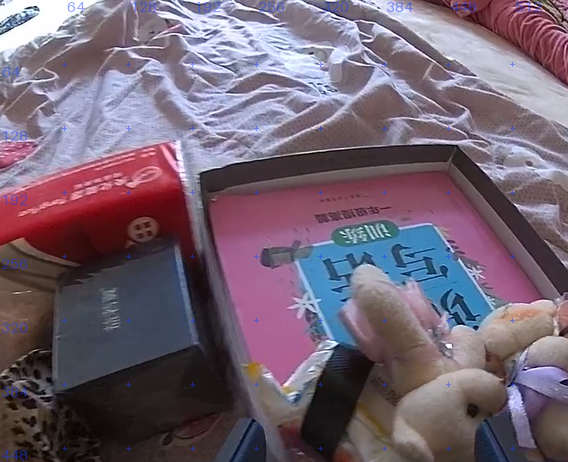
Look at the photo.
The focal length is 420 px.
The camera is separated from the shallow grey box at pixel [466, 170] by 33.2 cm.
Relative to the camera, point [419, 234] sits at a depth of 29.7 cm.
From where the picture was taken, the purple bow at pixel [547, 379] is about 13.2 cm away.
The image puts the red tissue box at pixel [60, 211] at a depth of 20.6 cm.
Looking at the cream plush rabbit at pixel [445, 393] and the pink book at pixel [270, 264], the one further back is the pink book.
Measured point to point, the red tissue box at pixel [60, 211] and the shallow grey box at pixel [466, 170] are 30.6 cm apart.
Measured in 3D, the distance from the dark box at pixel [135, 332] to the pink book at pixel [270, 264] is 11.5 cm.
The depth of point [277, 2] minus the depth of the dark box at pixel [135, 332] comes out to 54.4 cm.
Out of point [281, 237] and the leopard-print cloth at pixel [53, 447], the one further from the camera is point [281, 237].
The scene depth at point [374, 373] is 16.7 cm.
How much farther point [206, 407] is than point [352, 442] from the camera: 5.2 cm.
